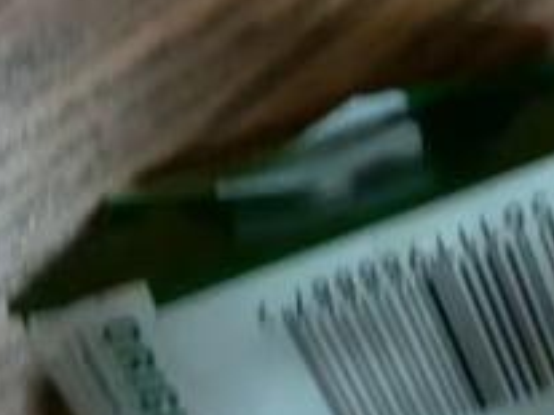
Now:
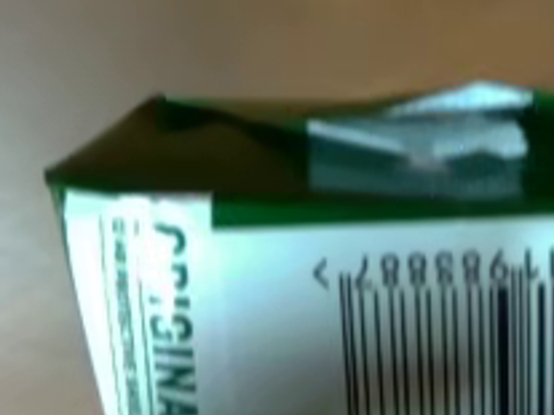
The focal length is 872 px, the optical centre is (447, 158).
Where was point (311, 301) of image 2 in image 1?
moved
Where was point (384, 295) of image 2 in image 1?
moved
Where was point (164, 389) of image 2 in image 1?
moved
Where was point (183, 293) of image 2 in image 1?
moved
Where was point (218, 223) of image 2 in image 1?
moved
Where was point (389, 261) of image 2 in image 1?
moved
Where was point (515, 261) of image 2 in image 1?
moved
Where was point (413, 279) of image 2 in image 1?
moved
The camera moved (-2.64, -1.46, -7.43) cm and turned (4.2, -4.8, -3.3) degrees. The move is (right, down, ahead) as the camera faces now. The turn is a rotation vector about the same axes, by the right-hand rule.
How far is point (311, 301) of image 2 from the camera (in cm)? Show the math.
Same point in image 1: it moved, so can't triangulate
Depth by eye ≈ 6.2 cm
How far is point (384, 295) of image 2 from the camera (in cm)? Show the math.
Same point in image 1: it moved, so can't triangulate
Depth by eye ≈ 6.2 cm
